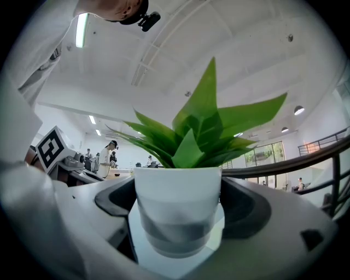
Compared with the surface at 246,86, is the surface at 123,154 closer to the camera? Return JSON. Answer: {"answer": false}
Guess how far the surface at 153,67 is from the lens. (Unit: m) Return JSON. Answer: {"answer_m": 1.85}
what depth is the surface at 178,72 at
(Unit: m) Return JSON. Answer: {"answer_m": 2.12}
